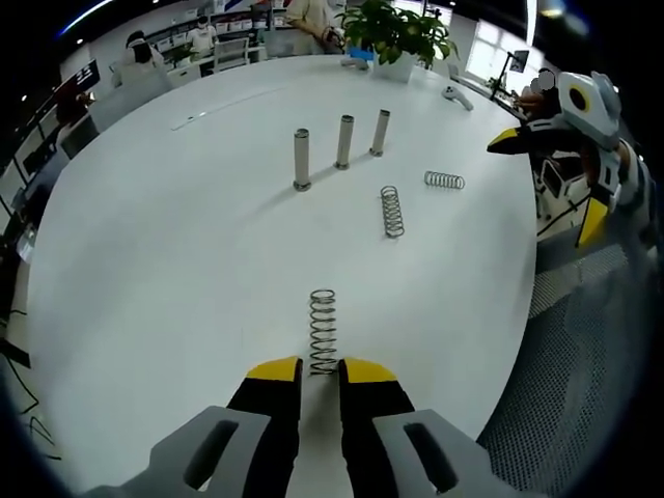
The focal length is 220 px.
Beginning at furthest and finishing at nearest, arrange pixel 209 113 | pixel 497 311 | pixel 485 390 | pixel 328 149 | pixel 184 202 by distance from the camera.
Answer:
pixel 209 113
pixel 328 149
pixel 184 202
pixel 497 311
pixel 485 390

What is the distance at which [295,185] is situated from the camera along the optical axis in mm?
195

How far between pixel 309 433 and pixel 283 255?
0.12 meters

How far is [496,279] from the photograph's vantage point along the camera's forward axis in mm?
160

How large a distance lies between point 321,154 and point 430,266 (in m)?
0.17

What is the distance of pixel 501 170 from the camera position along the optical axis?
0.917ft

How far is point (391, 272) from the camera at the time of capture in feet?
0.52

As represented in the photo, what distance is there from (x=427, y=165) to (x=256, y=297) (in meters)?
0.25

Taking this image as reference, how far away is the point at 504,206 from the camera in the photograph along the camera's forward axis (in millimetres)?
220

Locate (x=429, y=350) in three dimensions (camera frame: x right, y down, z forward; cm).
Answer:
(7.0, 6.2, 12.8)

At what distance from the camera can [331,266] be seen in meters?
0.16

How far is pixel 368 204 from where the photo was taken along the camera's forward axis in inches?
7.59

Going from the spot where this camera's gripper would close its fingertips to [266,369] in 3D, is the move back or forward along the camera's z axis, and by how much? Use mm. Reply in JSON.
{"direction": "back", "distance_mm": 33}

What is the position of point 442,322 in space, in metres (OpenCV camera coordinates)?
(0.085, 0.046, 0.139)

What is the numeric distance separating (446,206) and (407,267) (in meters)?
0.10

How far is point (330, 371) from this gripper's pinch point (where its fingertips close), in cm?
1.0

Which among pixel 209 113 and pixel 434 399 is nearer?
pixel 434 399

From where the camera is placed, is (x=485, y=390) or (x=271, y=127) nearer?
(x=485, y=390)

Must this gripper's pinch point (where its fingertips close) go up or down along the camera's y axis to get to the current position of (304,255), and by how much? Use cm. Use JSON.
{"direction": "up", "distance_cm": 6.0}

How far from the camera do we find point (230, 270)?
0.15m

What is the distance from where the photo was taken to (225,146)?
0.785 ft

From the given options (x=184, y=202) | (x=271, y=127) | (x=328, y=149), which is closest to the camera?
(x=184, y=202)

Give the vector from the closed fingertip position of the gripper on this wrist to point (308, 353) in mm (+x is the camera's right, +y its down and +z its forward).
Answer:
(-14, -1, 9)

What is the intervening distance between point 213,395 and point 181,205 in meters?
0.18

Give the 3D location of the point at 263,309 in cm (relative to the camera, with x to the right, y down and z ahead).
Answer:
(-4.1, 3.4, 13.7)

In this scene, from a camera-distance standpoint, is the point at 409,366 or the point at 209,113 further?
the point at 209,113

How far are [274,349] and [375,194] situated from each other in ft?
0.53
